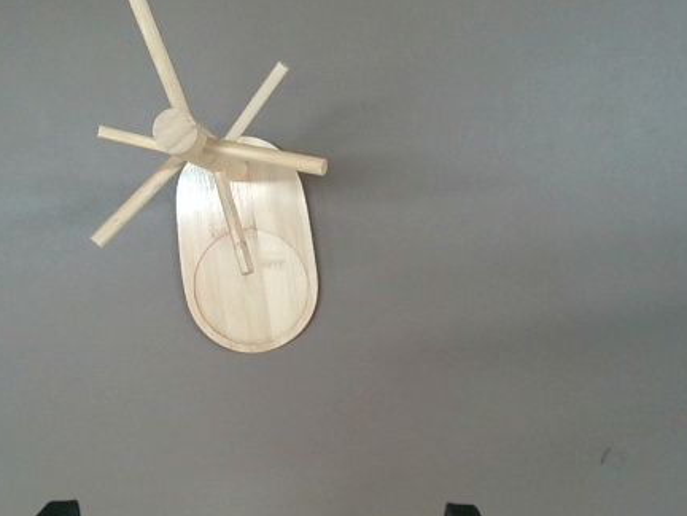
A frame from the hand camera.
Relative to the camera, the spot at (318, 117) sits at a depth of 0.63 metres.
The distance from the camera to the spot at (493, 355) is 0.66 metres.
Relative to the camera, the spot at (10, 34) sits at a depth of 0.61 metres.
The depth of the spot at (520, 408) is 0.66 metres.
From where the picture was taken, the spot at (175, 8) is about 0.62 metres away.
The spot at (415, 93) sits 0.64 metres from the camera.
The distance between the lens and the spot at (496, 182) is 0.65 metres.
